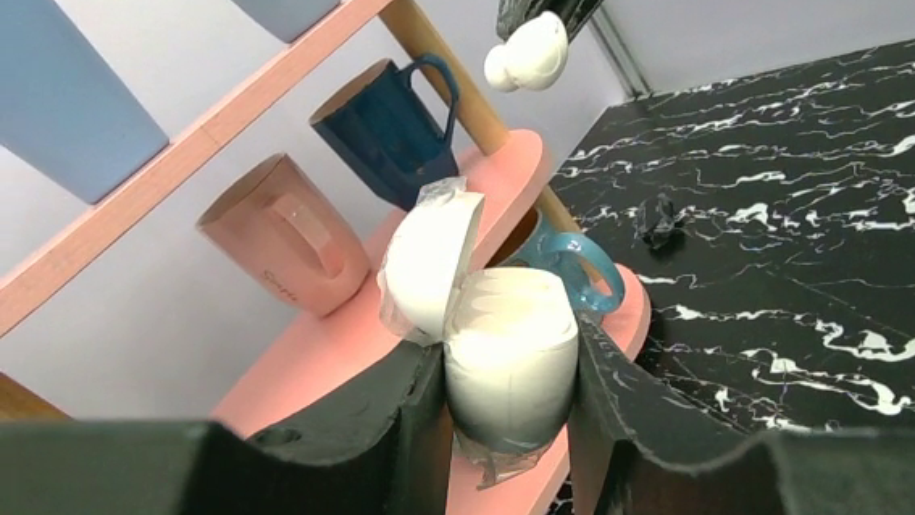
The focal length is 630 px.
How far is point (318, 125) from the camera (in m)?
0.47
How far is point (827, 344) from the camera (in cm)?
44.4
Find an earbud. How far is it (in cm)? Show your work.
Pixel: (530, 52)
Endpoints: (494, 88), (565, 32)
Span in pixels = √((565 − 494)² + (88 − 32)²) = 90 px
Physical span ≈ 2.3 cm
Depth = focal length × physical span / span in pixels = 630 × 2.3 / 90 = 16.1 cm
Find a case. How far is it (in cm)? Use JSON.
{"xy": [510, 354], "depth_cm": 10.7}
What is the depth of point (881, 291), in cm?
45.0
